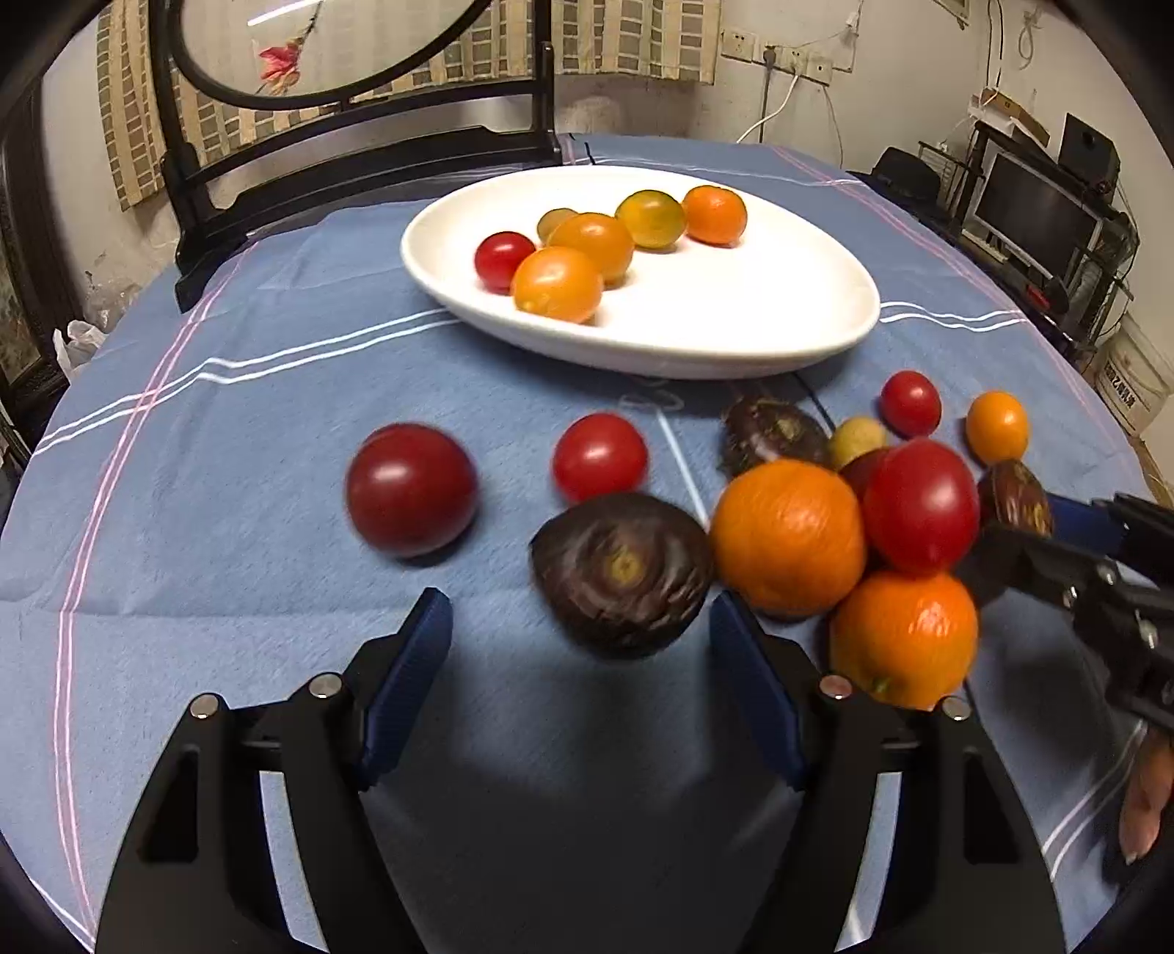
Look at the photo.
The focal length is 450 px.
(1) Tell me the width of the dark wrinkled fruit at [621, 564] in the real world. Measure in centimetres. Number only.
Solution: 4.1
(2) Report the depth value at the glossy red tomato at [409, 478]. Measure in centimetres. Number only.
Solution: 10.9
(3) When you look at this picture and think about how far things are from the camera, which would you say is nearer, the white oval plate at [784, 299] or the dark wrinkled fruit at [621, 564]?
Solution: dark wrinkled fruit
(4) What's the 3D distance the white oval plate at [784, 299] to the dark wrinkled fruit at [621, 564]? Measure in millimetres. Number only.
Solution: 199
